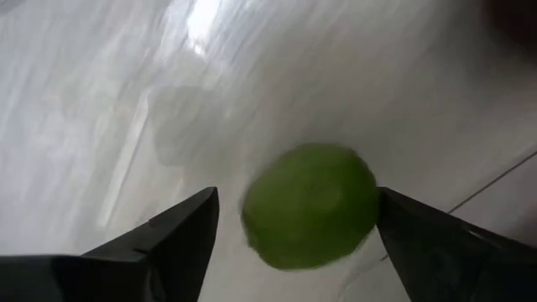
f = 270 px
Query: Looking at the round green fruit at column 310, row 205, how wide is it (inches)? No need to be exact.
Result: 2 in
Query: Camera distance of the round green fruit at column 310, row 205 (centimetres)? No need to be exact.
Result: 11 cm
